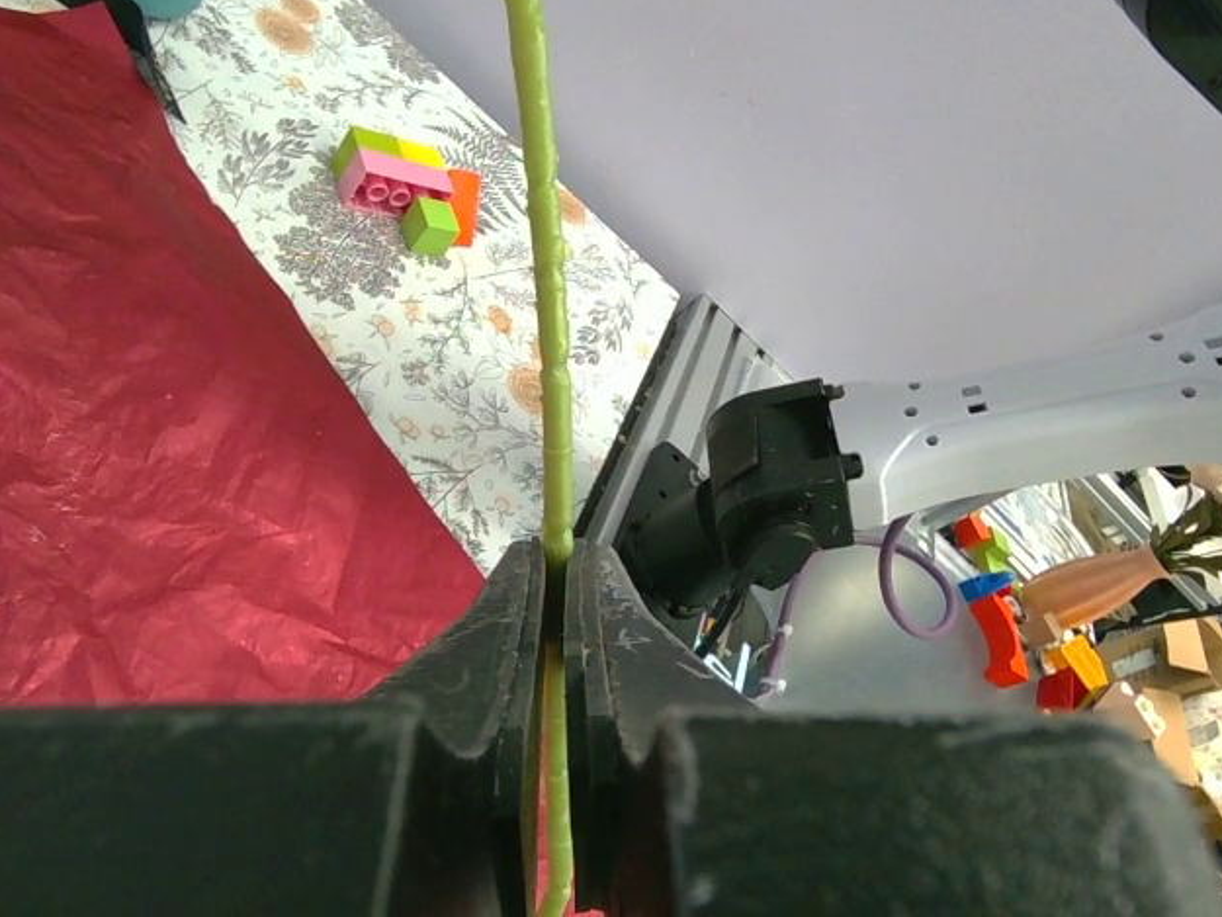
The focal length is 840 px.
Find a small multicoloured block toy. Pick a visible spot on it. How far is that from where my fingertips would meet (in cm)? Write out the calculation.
Where the fingertips would meet: pixel (566, 563), depth ≈ 14.9 cm
Small multicoloured block toy: pixel (399, 182), depth ≈ 52.1 cm
Ahead = object depth − fingertip depth = 52.1 − 14.9 = 37.2 cm
Right of the fingertips ≈ -10.9 cm
Down from the fingertips ≈ -18.9 cm
Distance = √(ahead² + right² + down²) = √(37.2² + (-10.9)² + (-18.9)²) = 43.1 cm
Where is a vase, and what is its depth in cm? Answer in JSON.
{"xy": [1084, 589], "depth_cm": 78.7}
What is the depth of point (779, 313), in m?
0.742
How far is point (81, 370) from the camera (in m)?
0.356
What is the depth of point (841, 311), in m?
0.724
